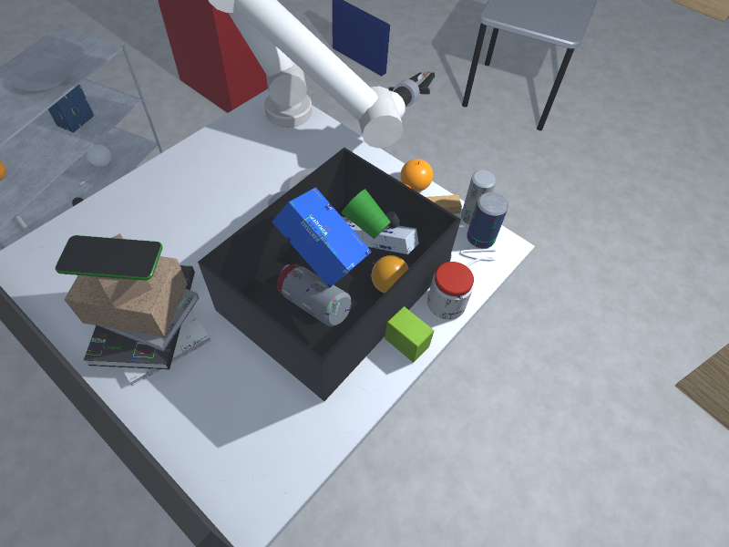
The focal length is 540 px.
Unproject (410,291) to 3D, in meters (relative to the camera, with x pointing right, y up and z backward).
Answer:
(0.089, -0.035, -1.046)

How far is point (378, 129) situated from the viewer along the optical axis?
1.215m

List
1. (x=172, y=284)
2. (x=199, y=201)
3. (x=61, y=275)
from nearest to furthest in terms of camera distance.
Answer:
1. (x=172, y=284)
2. (x=61, y=275)
3. (x=199, y=201)

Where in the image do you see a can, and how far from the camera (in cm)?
[487, 220], 113.7 cm

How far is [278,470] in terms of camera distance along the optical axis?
0.927m

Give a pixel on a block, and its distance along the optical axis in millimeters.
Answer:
[408,334], 1009 millimeters

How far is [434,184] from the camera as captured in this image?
132.8cm

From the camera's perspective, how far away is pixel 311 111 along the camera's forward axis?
144.0 cm

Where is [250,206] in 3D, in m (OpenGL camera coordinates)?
(-0.269, 0.157, -1.263)

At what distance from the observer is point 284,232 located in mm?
975

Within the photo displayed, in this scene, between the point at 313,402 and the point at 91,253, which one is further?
the point at 313,402

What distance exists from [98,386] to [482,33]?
209.2 centimetres

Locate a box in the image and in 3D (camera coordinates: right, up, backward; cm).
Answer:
(321, 236), at (-7.6, 6.5, -94.6)

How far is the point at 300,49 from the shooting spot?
1163mm

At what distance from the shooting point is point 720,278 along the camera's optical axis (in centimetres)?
212.6

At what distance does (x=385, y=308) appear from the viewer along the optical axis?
3.206ft

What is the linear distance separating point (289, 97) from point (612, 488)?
4.885ft

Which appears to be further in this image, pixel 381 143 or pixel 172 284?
pixel 381 143

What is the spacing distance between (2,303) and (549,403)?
1.601m

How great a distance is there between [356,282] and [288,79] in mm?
545
